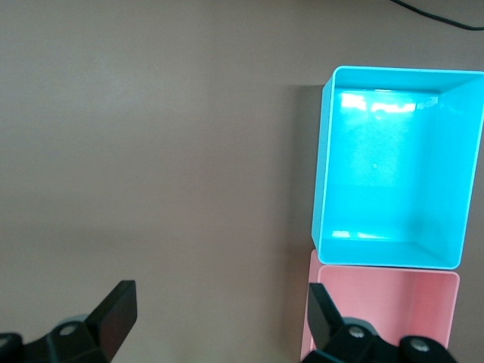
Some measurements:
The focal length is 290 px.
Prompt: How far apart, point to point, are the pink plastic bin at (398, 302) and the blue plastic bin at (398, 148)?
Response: 0.321 m

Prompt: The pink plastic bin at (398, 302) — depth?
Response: 0.606 m

